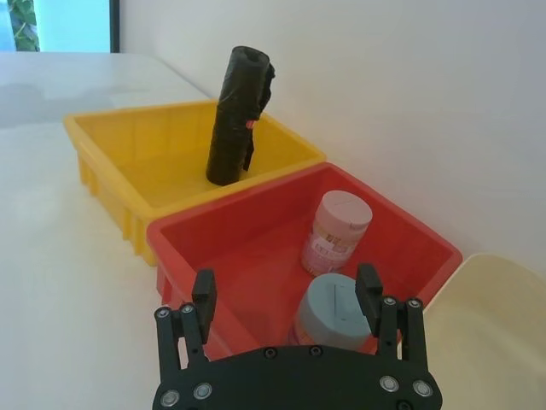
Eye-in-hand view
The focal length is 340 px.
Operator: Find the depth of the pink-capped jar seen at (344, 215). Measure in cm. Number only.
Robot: 30.0
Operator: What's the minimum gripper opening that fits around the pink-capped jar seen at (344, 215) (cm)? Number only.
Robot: 4.5
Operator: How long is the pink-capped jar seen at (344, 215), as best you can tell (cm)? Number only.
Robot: 8.8
